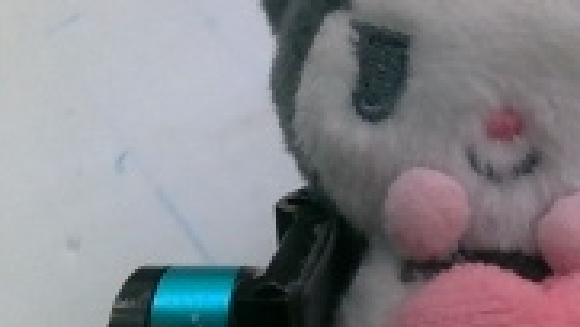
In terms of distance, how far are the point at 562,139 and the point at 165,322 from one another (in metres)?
0.049

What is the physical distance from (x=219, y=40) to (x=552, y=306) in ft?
0.767

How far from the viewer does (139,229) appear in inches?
9.77

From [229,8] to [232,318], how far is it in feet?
0.738

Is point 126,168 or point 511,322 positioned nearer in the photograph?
point 511,322

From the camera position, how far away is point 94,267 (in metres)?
0.243

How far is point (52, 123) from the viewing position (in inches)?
10.75

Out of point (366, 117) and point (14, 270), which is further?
point (14, 270)

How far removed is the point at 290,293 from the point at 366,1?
0.113 feet

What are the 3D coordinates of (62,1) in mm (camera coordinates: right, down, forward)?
(-87, -63, 301)

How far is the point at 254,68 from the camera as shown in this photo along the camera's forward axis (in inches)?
10.86

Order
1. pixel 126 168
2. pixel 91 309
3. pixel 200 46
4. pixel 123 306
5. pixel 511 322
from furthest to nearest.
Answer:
pixel 200 46 → pixel 126 168 → pixel 91 309 → pixel 123 306 → pixel 511 322

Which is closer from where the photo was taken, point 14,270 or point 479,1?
point 479,1

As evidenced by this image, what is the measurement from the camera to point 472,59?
75 millimetres

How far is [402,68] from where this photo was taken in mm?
79

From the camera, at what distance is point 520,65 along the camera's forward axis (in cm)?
7.4

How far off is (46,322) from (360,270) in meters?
0.177

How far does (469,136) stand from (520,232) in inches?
0.48

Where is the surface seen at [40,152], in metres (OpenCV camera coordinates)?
(-0.085, -0.003, 0.268)

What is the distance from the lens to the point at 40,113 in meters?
0.276

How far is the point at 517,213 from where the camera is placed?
0.244 feet

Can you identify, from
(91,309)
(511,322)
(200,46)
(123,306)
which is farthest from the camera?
(200,46)

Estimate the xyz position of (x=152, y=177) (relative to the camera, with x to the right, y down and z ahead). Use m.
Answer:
(-0.046, 0.005, 0.258)
